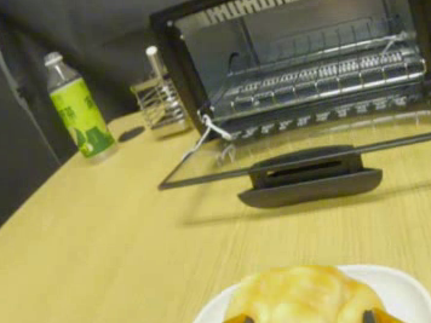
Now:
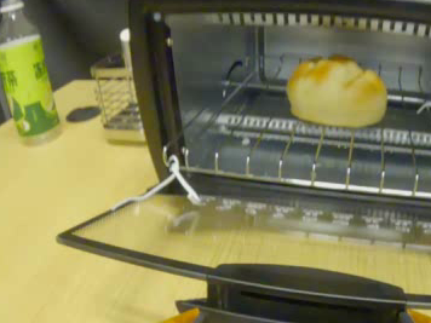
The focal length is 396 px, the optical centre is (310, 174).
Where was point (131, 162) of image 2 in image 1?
[179, 146]
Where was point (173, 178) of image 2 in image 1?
[210, 129]
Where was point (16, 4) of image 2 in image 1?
[56, 57]
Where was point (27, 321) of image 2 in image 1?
[125, 244]
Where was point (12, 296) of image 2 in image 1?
[111, 236]
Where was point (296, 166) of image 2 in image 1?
[294, 99]
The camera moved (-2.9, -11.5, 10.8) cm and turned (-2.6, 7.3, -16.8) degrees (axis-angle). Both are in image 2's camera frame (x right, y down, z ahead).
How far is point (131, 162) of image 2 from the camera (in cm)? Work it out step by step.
Match in image 1: (179, 146)
Lens distortion: too large to triangulate
Estimated depth ≈ 38.6 cm
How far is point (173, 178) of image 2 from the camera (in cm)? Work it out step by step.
Match in image 1: (210, 129)
Lens distortion: too large to triangulate
Estimated depth ≈ 28.7 cm
